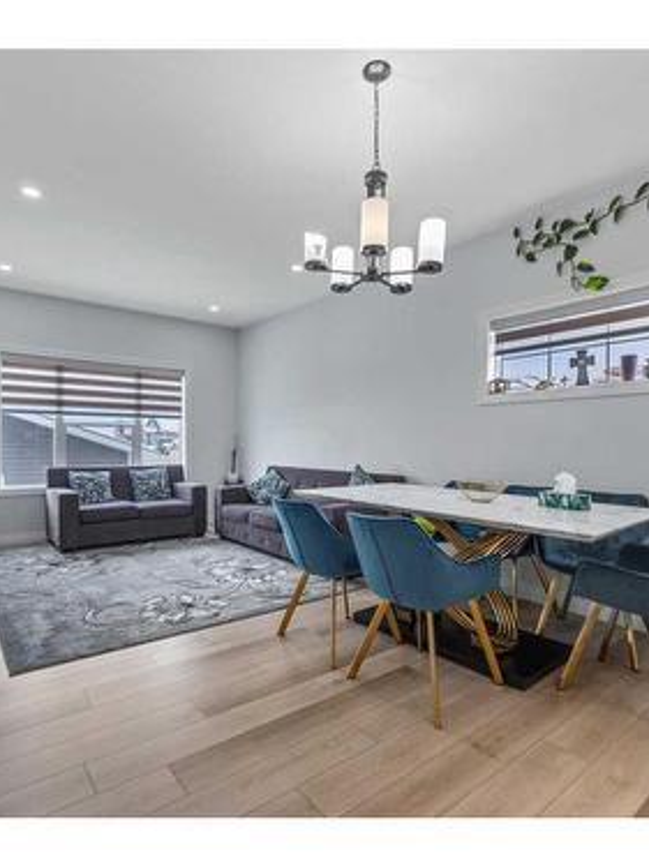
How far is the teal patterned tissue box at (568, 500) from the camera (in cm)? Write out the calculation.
Opposite edges: (538, 498), (591, 502)
Real size ≈ 25.6 cm
Size in pixels = √((591 - 538)² + (502 - 498)²) = 53 px
Focal length ≈ 480 px
Depth = focal length × real size / size in pixels = 480 × 25.6 / 53 = 231.8 cm
